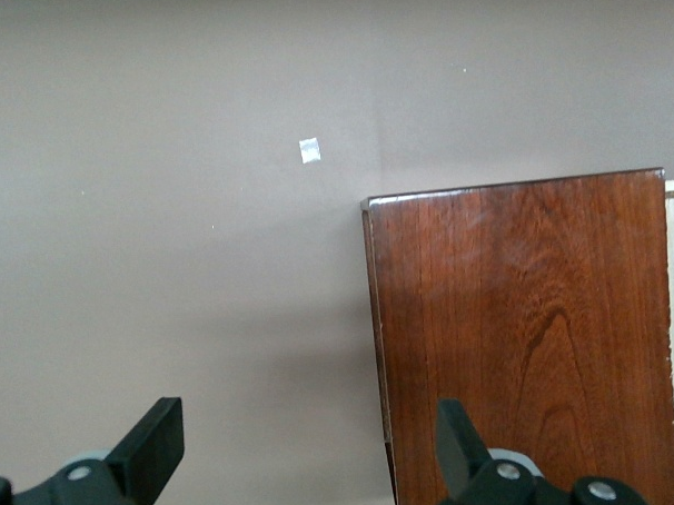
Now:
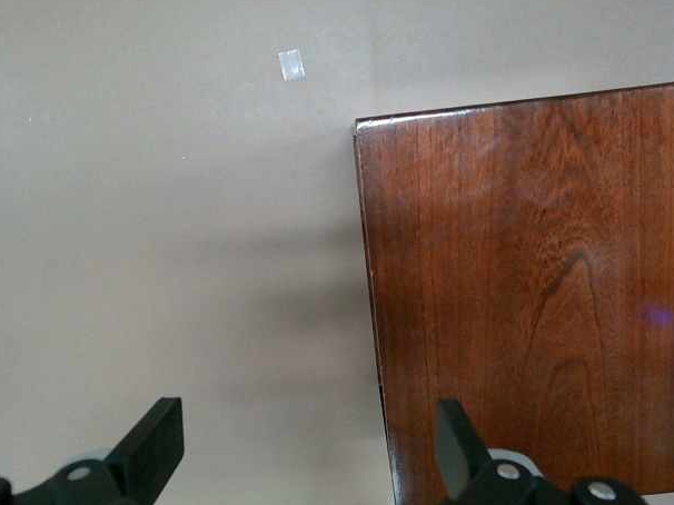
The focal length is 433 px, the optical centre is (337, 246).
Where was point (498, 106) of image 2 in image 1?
[483, 188]
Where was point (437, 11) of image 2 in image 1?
[432, 110]
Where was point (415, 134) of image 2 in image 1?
[416, 209]
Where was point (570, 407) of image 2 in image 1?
[561, 452]
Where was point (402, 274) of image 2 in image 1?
[407, 326]
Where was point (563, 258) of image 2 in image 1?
[544, 313]
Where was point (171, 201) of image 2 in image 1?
[199, 265]
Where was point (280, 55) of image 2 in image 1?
[301, 142]
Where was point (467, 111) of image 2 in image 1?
[458, 192]
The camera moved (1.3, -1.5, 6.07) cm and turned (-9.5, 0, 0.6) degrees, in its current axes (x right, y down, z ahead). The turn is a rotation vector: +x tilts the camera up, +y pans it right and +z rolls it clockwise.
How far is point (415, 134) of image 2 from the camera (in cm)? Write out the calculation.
Match in image 1: (416, 209)
Lens distortion: small
Without the rotation = (416, 209) rotated by (9.5, 0, -0.6) degrees = (417, 134)
Disparity in x = 417 - 415 = 2 px, too small to triangulate
Depth ≈ 30.0 cm
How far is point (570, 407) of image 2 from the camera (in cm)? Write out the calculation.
Match in image 1: (561, 452)
Lens distortion: small
Without the rotation = (561, 452) rotated by (9.5, 0, -0.6) degrees = (549, 368)
Disparity in y = 368 - 407 = -39 px
Pixels from centre = 368 - 246 = 122 px
Depth = (focal length * move down - pixels from centre * move ahead) / disparity = (433 * (-1.5) - 122 * 6.07) / (-39) = (-649.5 - 740.54) / (-39) = -1390.04 / (-39) = 35.6 cm
